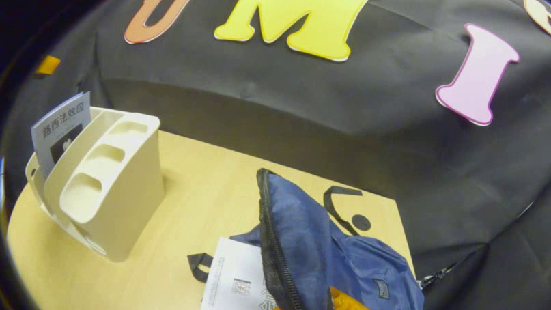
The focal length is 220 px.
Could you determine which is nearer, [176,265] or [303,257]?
[303,257]

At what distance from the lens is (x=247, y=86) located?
56.3 centimetres

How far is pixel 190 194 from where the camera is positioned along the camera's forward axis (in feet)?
1.659

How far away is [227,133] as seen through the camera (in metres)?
0.667

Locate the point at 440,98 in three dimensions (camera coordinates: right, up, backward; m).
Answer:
(0.362, 0.180, -0.413)

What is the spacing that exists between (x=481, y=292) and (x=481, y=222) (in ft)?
0.998

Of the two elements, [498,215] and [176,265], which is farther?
[498,215]

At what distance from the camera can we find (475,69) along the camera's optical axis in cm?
33.4

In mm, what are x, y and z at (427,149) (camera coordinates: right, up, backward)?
(385, 39, -495)

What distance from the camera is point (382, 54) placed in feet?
1.404

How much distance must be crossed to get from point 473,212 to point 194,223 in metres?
0.804

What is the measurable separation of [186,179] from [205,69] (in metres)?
0.340

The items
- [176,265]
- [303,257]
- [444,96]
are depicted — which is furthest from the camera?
[444,96]

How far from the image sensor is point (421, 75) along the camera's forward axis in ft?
1.348

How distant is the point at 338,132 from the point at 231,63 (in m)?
0.351

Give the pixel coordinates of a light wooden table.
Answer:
[110,299]

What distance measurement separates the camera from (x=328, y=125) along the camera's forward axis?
55.5cm

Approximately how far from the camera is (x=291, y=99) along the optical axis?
547mm

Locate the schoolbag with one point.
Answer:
[322,251]
